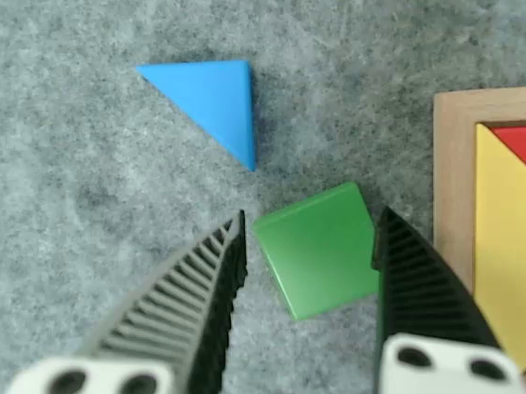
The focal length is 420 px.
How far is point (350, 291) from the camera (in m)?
0.127
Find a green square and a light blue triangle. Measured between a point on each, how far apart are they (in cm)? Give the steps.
Green square: at (318, 262), depth ≈ 12.4 cm
Light blue triangle: at (210, 106), depth ≈ 11.7 cm
Offset across the image ≈ 5.4 cm
Depth offset = 12.4 - 11.7 = 0.7 cm
Straight-line distance = √(offset across the image² + depth offset²) = √(5.4² + 0.7²) = 5.4 cm
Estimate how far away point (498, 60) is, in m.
0.122
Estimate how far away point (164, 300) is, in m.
0.090
